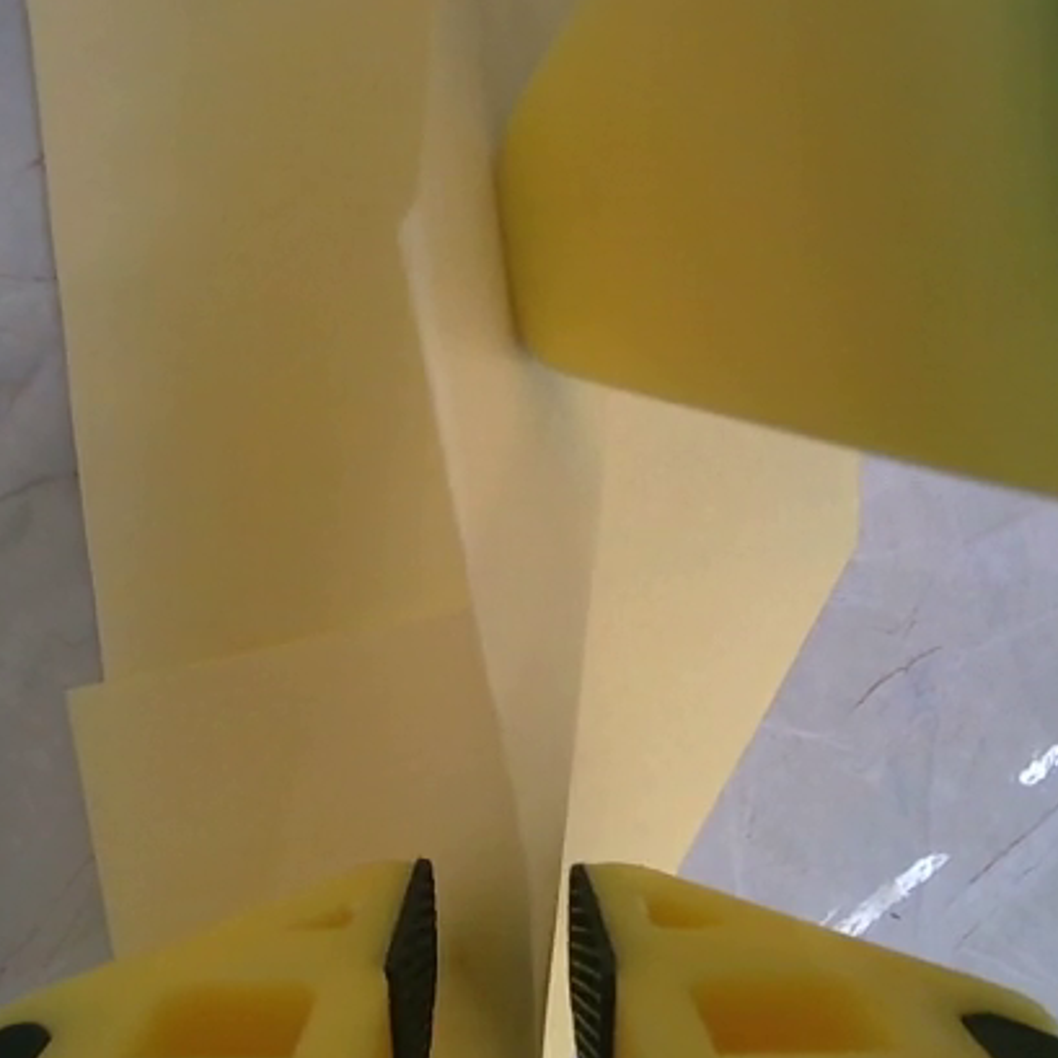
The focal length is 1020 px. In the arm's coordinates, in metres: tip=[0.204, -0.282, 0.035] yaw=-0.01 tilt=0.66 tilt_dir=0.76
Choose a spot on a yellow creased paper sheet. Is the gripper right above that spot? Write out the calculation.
Yellow creased paper sheet: at (446, 604)
Going straight down, the gripper lands at: (419, 860)
Error right in the picture ≈ 0.004 m
Error up in the picture ≈ 0.027 m
Picture right, in the arm's axes = (cos(yaw), sin(yaw)) = (cos(-0.01), sin(-0.01)) = (1.000, -0.010)
Picture up, in the arm's axes = (-sin(yaw), cos(yaw)) = (0.010, 1.000)
Move = error right × picture right + error up × picture up = 0.004 × (1.000, -0.010) + 0.027 × (0.010, 1.000) = (0.004, 0.027) m
New position = tip + move = (0.204, -0.282) + (0.004, 0.027) = (0.208, -0.255) m
Length of the move = √(0.004² + 0.027²) = 0.027 m
Lined up (within 0.02 m)? 0.027 ≥ 0.02, so no
